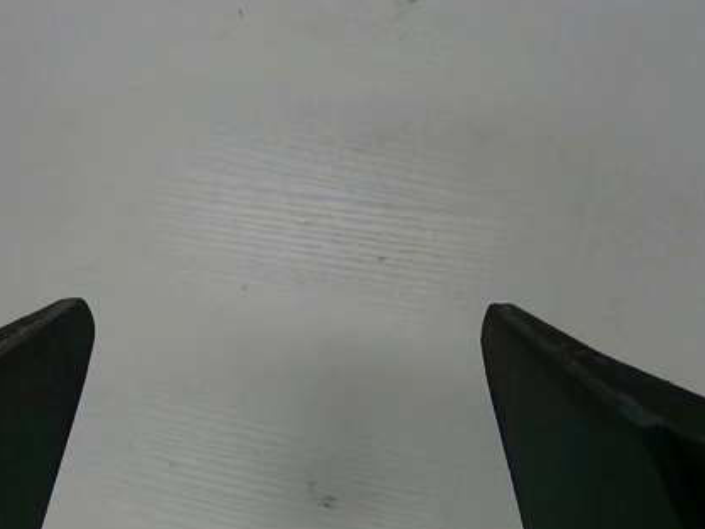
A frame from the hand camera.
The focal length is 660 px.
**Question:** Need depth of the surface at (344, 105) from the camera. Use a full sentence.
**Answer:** The surface at (344, 105) is at a depth of 14 inches.

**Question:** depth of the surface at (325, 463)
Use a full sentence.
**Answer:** The distance between the lens and the surface at (325, 463) is 14 inches.

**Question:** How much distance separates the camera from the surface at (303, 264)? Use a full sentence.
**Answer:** The surface at (303, 264) appears at a camera distance of 14 inches.

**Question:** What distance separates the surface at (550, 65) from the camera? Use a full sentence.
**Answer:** The distance from the camera to the surface at (550, 65) is 14 inches.

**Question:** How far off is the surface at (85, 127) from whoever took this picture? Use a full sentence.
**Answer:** The distance between the lens and the surface at (85, 127) is 14 inches.

